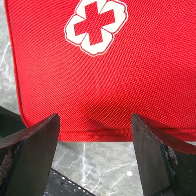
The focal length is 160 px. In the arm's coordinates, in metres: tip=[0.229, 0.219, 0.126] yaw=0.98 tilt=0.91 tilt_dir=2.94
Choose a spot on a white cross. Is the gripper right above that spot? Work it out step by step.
White cross: at (97, 25)
Going straight down, the gripper lands at: (102, 114)
Error right in the image ≈ -0.002 m
Error up in the image ≈ 0.086 m
Image right, in the arm's axes = (cos(yaw), sin(yaw)) = (cos(0.98), sin(0.98)) = (0.557, 0.830)
Image up, in the arm's axes = (-sin(yaw), cos(yaw)) = (-0.830, 0.557)
Move = error right × image right + error up × image up = -0.002 × (0.557, 0.830) + 0.086 × (-0.830, 0.557) = (-0.072, 0.046) m
Goal = tip + move = (0.229, 0.219) + (-0.072, 0.046) = (0.157, 0.265) m
Length of the move = √((-0.072)² + 0.046²) = 0.085 m
Lined up (within 0.02 m)? 0.085 ≥ 0.02, so no
